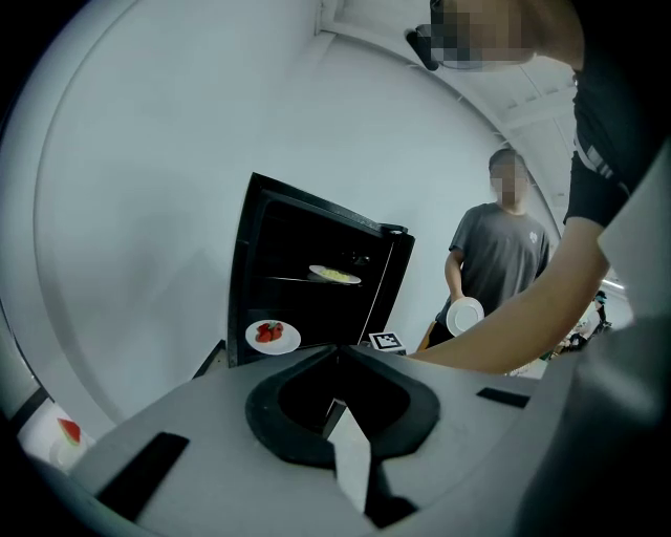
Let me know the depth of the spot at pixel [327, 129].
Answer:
83.6 centimetres
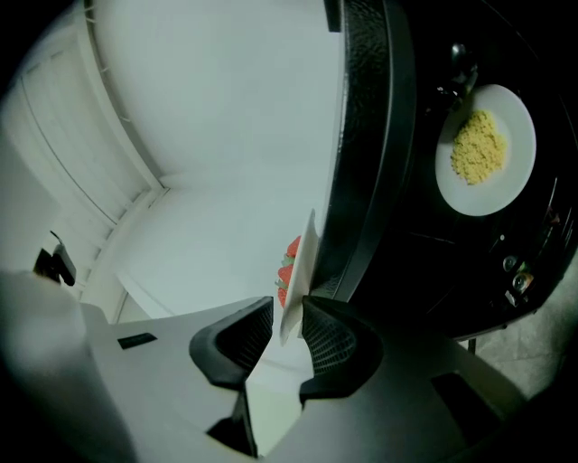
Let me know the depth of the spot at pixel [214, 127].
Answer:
66.1 centimetres
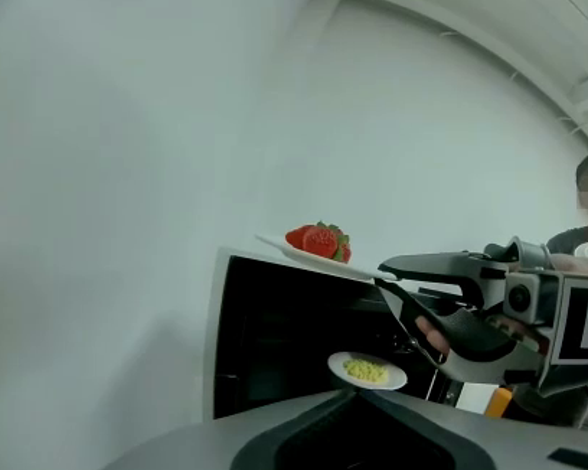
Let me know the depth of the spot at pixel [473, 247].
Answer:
90.0 centimetres
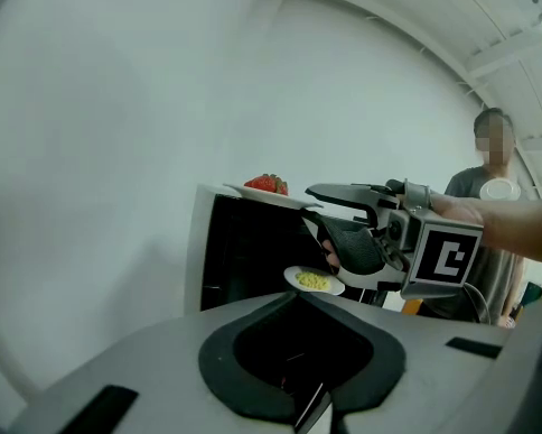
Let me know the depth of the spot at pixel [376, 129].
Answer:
90.5 centimetres
